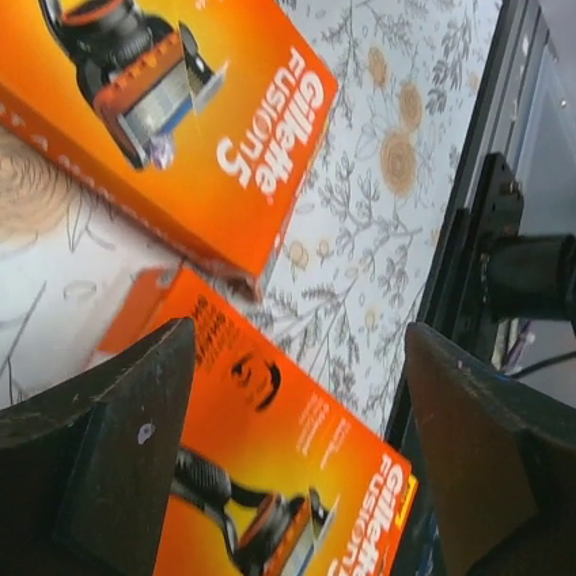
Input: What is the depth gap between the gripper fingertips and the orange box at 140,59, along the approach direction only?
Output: Estimated 7.3 centimeters.
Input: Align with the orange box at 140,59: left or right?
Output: For the orange box at 140,59, it's left.
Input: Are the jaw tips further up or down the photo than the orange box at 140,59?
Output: In the photo, the jaw tips appear further down.
